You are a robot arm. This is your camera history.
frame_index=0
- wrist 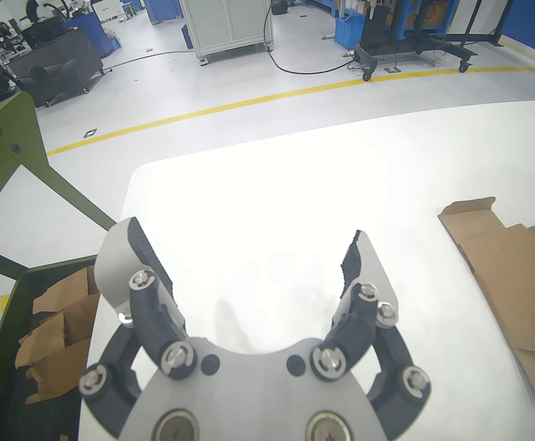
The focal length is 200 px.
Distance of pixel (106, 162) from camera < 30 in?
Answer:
no
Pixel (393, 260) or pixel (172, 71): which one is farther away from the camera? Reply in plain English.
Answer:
Pixel (172, 71) is the farther one.
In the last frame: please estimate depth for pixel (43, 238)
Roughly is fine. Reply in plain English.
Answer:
Approximately 44 in.
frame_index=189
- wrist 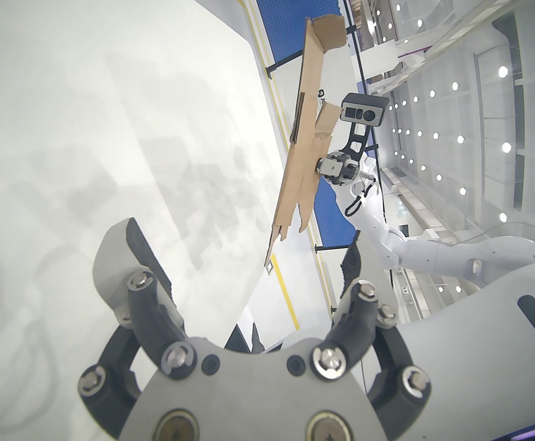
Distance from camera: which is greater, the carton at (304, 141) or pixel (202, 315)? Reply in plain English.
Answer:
Pixel (202, 315) lies farther out.
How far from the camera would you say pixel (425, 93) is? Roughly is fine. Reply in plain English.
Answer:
Looks like 204 in.
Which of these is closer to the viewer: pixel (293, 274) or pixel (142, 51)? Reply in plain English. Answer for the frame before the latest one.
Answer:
Pixel (293, 274) is closer to the camera.
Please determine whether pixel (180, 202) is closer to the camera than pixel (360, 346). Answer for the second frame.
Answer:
no
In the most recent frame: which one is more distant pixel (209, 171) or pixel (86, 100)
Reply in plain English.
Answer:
Farther: pixel (209, 171)
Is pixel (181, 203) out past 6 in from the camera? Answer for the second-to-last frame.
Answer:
yes
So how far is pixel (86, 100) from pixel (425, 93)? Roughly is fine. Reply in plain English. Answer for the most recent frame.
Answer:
Straight line: 308 in.
